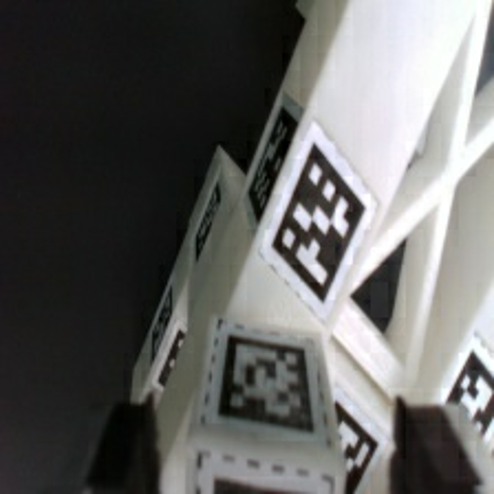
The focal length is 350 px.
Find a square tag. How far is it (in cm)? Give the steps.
Position in the image: (323, 212)
Opposite edges: (278, 204), (361, 240)
Apparent size = √((361 − 278)² + (240 − 204)²) = 90 px
Physical size ≈ 2.5 cm
Distance from the camera = focal length × physical size ÷ apparent size = 350 × 2.5 ÷ 90 = 9.7 cm
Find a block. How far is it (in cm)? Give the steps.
Position in the image: (265, 420)
Opposite edges: (197, 405), (331, 405)
Apparent size = 331 − 197 = 134 px
Physical size ≈ 2.8 cm
Distance from the camera = focal length × physical size ÷ apparent size = 350 × 2.8 ÷ 134 = 7.3 cm
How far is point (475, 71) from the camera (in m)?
0.105
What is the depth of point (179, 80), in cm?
18.0
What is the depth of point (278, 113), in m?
0.112
